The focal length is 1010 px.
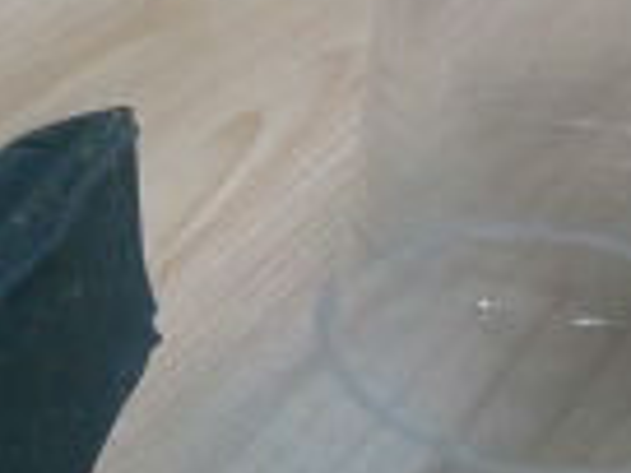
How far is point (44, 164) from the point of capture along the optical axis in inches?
3.53

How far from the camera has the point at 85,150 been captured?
9.3 cm

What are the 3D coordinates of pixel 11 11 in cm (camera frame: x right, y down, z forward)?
(-9.1, -6.8, 30.5)

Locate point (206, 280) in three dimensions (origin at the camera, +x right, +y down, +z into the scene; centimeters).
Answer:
(-2.4, 0.9, 22.7)

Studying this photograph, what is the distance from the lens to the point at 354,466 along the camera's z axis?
19.3 cm

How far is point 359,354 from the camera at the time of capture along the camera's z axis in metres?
0.211

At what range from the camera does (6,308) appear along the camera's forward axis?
7.3 cm

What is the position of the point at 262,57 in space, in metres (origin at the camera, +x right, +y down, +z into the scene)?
(-0.015, -0.051, 0.286)

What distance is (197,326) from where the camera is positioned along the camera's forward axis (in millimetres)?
218

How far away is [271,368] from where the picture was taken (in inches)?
8.25

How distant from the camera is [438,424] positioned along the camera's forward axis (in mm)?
199

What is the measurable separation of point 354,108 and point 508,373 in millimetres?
92

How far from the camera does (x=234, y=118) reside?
0.267 metres
